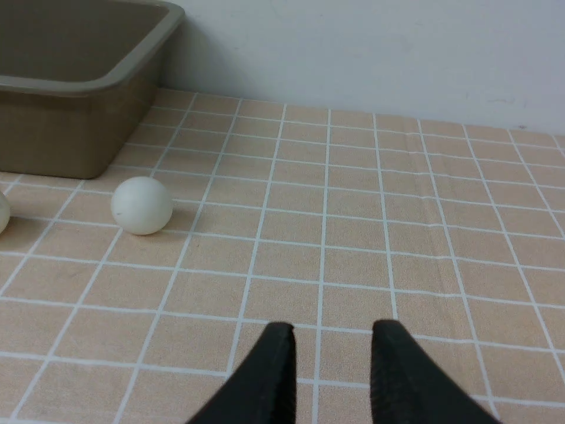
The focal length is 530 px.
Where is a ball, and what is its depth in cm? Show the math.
Position in the image: (142, 202)
Opposite edges: (141, 176), (141, 234)
Span in the image = 234 - 176 = 58 px
Physical span: about 4.0 cm
Depth = focal length * physical span / span in the image = 530 * 4.0 / 58 = 36.6 cm
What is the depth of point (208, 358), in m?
0.302
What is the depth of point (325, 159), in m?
0.497
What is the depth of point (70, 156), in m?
0.408
